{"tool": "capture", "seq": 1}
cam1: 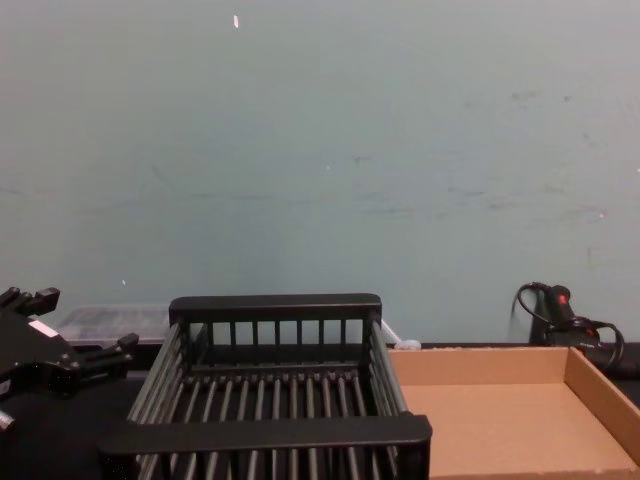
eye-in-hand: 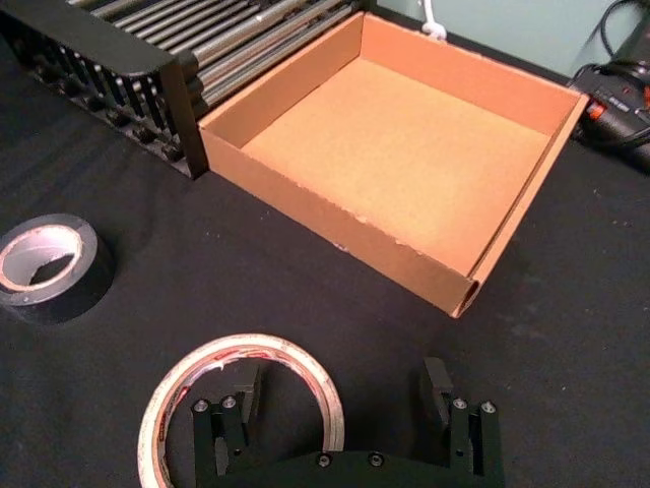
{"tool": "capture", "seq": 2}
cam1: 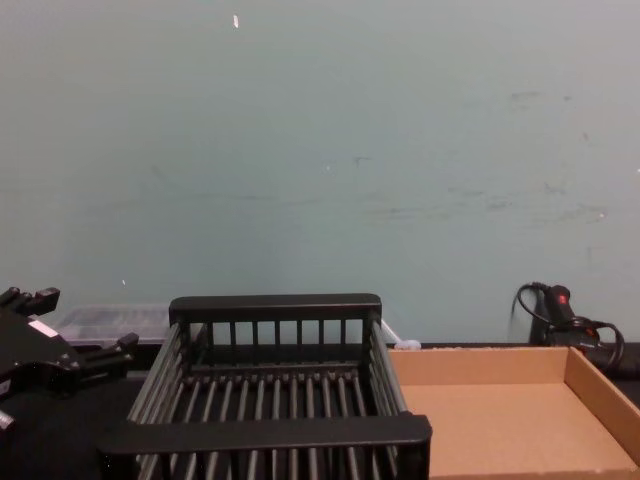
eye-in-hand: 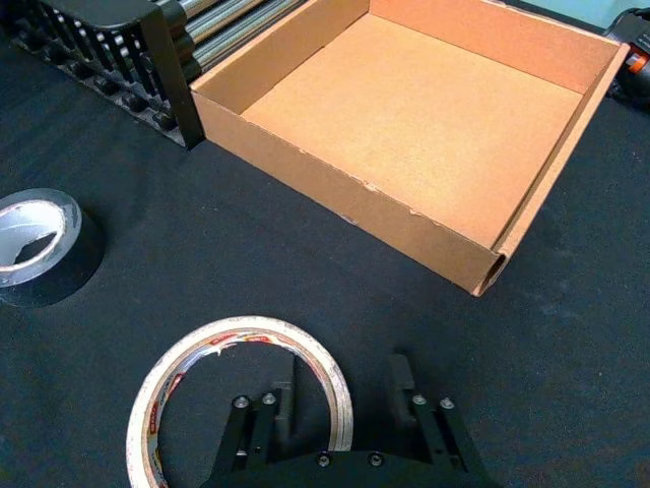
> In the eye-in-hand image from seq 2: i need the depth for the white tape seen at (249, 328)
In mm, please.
Approximately 192 mm.
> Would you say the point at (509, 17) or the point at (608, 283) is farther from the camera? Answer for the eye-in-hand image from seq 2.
The point at (509, 17) is further.
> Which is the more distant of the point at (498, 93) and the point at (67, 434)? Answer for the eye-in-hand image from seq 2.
I'd go with the point at (498, 93).
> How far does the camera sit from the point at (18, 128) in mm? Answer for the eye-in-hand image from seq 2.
Looks like 274 mm.
